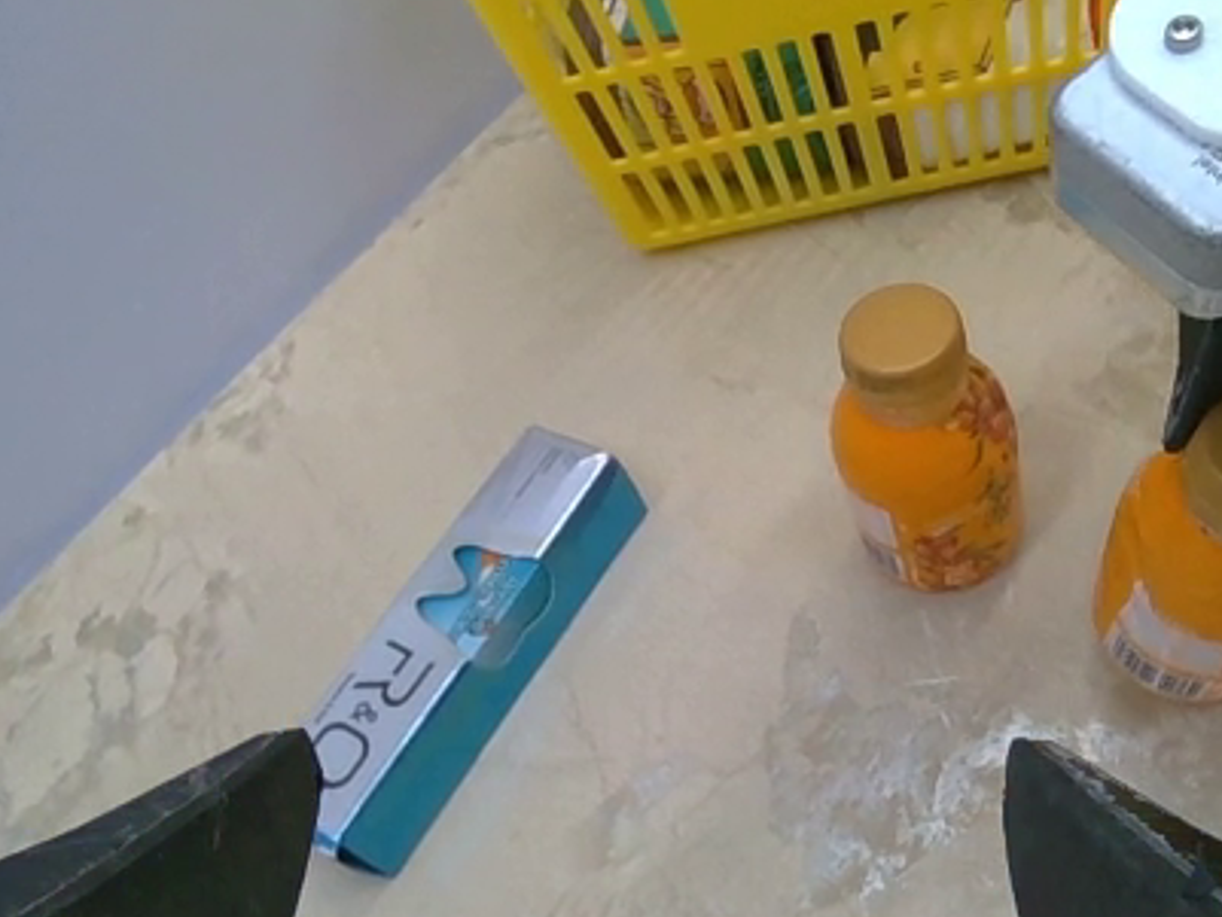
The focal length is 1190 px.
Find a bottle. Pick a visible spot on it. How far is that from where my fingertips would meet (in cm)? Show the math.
Where the fingertips would meet: at (654, 766), depth ≈ 14.8 cm
Bottle: at (921, 424), depth ≈ 38.9 cm
Forward = object depth - fingertip depth = 38.9 - 14.8 = 24.1 cm
Right of the fingertips ≈ 7.4 cm
Down from the fingertips ≈ -7.2 cm
Total distance = sqrt(forward^2 + right^2 + down^2) = sqrt(24.1^2 + 7.4^2 + (-7.2)^2) = 26.2 cm
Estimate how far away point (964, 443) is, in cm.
39.4
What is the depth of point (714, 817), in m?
0.436
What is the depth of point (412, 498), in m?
0.561
